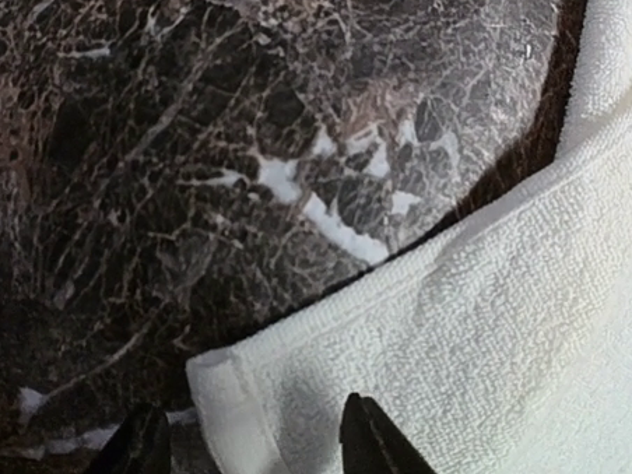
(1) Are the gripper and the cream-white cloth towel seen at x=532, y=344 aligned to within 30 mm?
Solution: No
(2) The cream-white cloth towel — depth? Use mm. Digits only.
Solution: 105
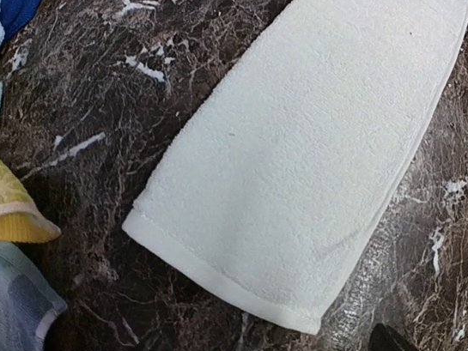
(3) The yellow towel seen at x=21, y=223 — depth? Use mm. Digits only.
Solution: 144
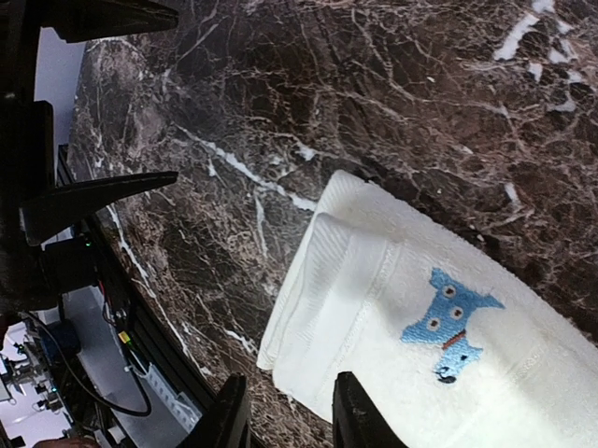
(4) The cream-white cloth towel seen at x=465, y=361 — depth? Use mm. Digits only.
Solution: 103
